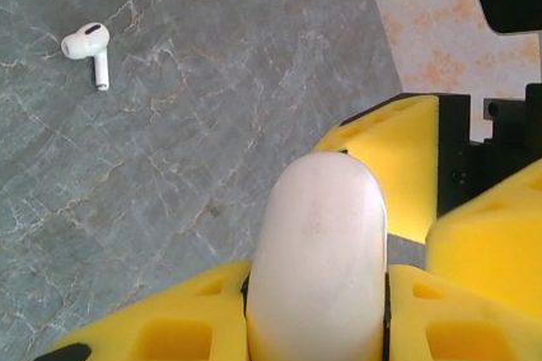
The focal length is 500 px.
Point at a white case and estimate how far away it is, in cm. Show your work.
Location: (317, 244)
Endpoints: (248, 280), (386, 280)
Apparent size = 386 - 248 = 138 px
Physical size ≈ 2.0 cm
Depth = focal length × physical size / apparent size = 500 × 2.0 / 138 = 7.2 cm
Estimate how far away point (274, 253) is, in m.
0.072
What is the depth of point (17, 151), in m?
0.215
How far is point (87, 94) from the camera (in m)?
0.249
